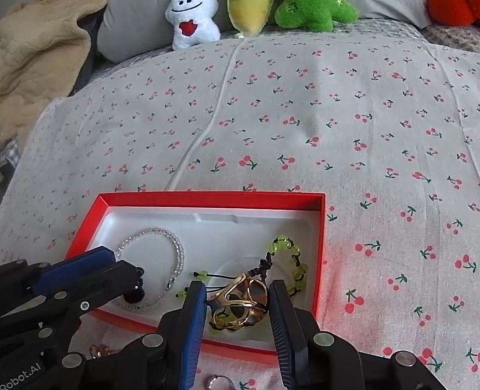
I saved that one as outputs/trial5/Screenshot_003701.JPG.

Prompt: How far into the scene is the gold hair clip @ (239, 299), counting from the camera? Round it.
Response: 0.13 meters.

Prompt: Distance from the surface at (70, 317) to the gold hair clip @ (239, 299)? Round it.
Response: 0.08 meters.

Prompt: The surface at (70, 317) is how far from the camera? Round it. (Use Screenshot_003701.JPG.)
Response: 0.10 meters.

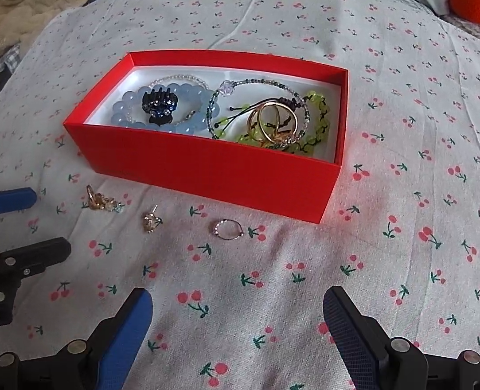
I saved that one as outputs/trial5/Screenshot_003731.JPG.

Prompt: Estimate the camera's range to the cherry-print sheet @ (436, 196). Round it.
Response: 0.16 meters.

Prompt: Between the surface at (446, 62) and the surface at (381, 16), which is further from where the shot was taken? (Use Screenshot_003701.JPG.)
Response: The surface at (381, 16).

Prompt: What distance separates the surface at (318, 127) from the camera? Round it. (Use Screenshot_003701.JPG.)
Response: 0.26 meters.

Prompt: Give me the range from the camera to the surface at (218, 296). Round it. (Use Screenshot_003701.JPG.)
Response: 0.12 meters.

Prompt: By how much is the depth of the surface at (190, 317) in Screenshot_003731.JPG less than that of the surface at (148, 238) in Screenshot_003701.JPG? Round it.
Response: 0.06 meters.

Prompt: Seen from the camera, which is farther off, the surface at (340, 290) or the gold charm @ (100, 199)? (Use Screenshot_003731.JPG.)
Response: The gold charm @ (100, 199).

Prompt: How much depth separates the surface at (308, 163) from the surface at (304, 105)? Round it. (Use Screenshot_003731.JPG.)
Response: 0.03 meters.

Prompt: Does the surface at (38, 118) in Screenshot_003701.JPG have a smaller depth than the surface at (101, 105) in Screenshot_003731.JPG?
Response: No.

